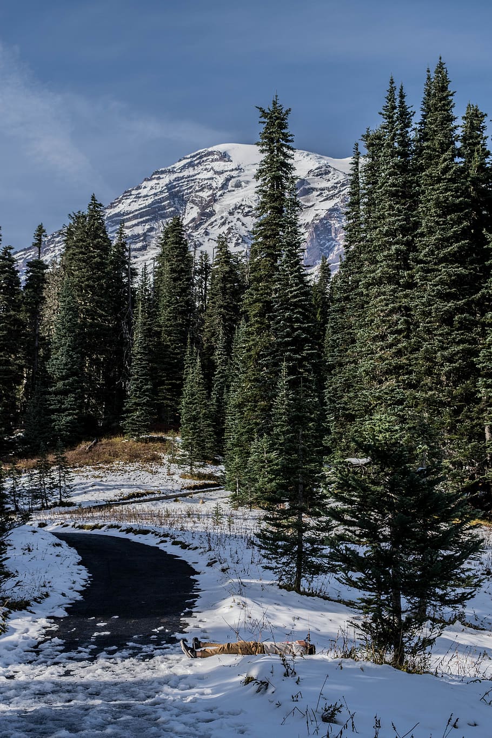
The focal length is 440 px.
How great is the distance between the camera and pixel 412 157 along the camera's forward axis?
30578mm

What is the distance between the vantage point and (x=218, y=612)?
8.12 m

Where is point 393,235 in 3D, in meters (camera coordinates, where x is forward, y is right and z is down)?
(27.55, 9.23, -8.37)

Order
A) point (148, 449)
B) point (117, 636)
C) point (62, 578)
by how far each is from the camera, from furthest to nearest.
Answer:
1. point (148, 449)
2. point (62, 578)
3. point (117, 636)

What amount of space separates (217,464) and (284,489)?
3499cm

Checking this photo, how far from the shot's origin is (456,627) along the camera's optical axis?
990cm

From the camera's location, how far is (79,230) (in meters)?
53.8

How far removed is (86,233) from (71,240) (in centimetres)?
679

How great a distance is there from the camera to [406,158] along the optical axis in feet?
98.4

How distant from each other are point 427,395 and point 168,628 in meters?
19.6

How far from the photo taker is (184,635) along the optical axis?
7020 millimetres

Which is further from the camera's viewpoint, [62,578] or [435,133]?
[435,133]

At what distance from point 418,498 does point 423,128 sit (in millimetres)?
34438

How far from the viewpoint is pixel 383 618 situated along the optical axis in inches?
232

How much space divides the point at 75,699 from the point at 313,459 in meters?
6.70

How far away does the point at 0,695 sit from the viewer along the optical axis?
483cm

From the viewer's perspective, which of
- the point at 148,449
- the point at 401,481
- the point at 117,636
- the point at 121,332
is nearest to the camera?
the point at 401,481

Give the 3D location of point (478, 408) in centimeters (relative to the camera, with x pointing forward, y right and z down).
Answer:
(2283, 1206, 205)

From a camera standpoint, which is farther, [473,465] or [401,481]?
[473,465]

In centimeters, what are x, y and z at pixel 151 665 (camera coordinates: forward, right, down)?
(575, -124, 388)

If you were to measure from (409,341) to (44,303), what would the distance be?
4633 centimetres

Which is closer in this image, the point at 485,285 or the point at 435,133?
the point at 485,285

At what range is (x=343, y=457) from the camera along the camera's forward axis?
79.0 ft
